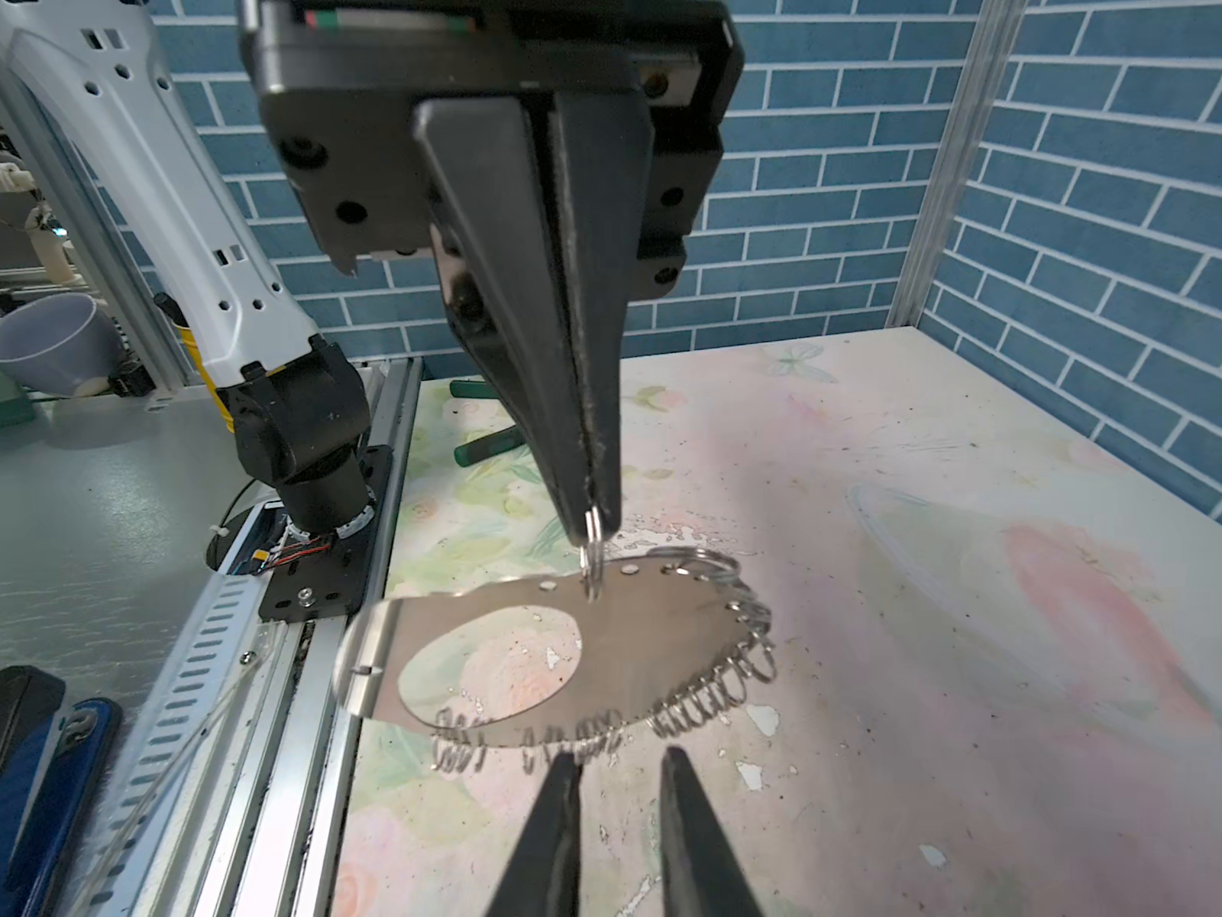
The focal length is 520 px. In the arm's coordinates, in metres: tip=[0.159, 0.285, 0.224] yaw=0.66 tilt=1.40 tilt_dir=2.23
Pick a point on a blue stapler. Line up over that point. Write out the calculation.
Blue stapler: pixel (9, 792)
Going straight down, the gripper lands: below the image
Offset right in the image ≈ -0.301 m
Offset up in the image ≈ 0.072 m
Image right, in the arm's axes = (cos(yaw), sin(yaw)) = (cos(0.66), sin(0.66)) = (0.790, 0.613)
Image up, in the arm's axes = (-sin(yaw), cos(yaw)) = (-0.613, 0.790)
Move = offset right × image right + offset up × image up = -0.301 × (0.790, 0.613) + 0.072 × (-0.613, 0.790) = (-0.282, -0.128) m
New position = tip + move = (0.159, 0.285) + (-0.282, -0.128) = (-0.123, 0.157) m
Length of the move = √((-0.282)² + (-0.128)²) = 0.310 m
Lined up to begin with (within 0.02 m)? 0.310 ≥ 0.02, so no
